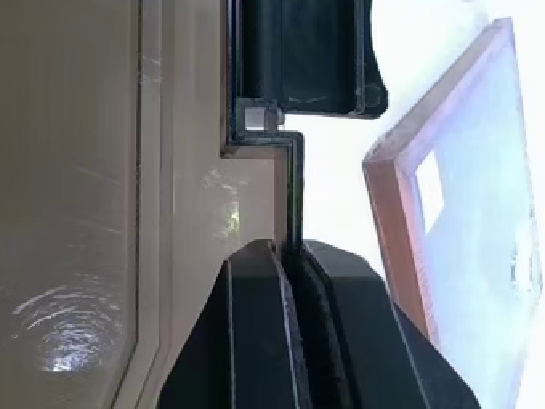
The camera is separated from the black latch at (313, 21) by 101 mm.
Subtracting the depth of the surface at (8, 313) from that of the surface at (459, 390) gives -56 mm.
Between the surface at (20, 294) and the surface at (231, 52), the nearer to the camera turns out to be the surface at (231, 52).
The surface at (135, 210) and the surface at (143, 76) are 35 mm apart.
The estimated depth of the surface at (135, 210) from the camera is 151 mm.
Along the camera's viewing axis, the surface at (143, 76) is 158 mm out.
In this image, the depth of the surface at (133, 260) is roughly 148 mm.
